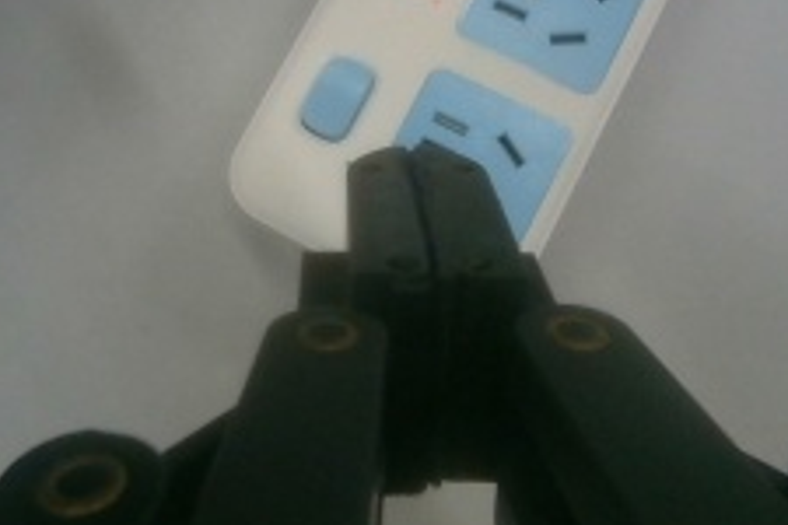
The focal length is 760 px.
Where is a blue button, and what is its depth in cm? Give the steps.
Position in the image: (341, 92)
Edge pixels: (315, 134), (357, 61)
Span in pixels = sqrt((357 - 315)**2 + (134 - 61)**2) = 84 px
Actual span ~ 1.9 cm
Depth = focal length * actual span / span in pixels = 760 * 1.9 / 84 = 17.2 cm
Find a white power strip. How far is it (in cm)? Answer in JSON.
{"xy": [485, 15], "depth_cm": 17.2}
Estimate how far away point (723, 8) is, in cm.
19.5
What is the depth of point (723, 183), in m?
0.19
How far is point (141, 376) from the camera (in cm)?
19.3
